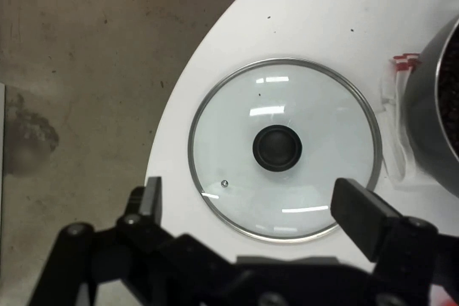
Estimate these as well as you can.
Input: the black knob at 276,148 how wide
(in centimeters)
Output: 6 centimeters
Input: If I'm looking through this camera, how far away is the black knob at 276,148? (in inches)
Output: 15 inches
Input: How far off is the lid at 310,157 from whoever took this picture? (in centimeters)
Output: 42 centimeters
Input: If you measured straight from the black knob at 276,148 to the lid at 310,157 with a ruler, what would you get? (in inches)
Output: 3 inches
